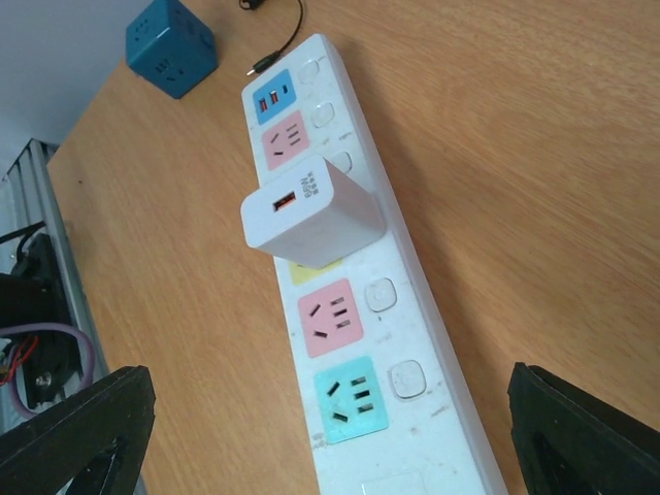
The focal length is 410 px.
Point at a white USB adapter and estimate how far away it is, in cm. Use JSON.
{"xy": [310, 217], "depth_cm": 17.3}
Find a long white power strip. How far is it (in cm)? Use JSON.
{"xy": [395, 427], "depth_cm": 17.8}
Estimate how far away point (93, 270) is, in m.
0.410
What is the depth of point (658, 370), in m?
0.160
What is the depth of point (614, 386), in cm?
16.6
